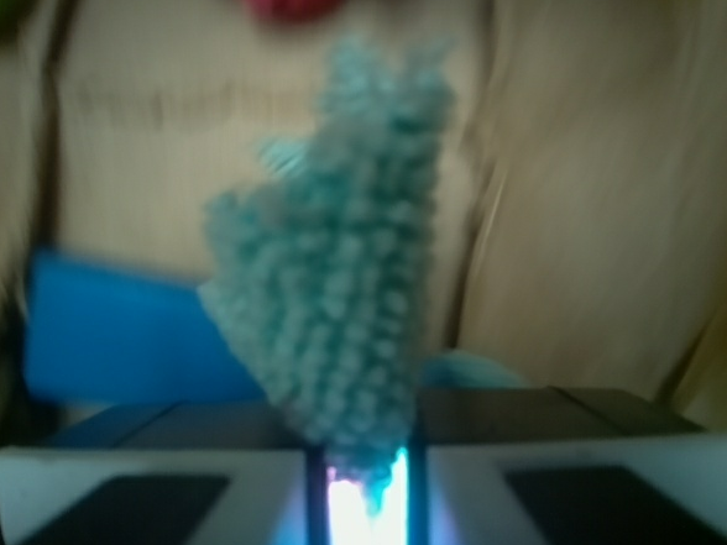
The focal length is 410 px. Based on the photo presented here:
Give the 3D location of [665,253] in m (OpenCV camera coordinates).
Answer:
(0.077, -0.005, 0.101)

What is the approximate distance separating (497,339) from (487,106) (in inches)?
2.23

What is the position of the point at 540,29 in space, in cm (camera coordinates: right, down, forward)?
(4.2, -5.7, 9.3)

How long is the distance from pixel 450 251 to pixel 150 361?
0.07 metres

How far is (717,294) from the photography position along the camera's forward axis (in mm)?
99

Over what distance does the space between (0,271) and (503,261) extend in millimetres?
125

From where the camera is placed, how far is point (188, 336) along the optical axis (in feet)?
0.29

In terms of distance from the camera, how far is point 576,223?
0.333ft

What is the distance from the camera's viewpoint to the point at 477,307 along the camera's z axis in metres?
0.10

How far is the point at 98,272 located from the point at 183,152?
34 millimetres

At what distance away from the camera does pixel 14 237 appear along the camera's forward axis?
3.61 inches

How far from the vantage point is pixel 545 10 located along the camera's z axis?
92 millimetres

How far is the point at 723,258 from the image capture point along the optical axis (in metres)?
0.10

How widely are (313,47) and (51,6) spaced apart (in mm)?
65

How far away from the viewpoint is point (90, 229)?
9.6 centimetres

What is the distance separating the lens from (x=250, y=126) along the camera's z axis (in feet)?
0.32

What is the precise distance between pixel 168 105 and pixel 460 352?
94 millimetres

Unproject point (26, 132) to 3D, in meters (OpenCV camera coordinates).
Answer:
(-0.082, -0.034, 0.091)
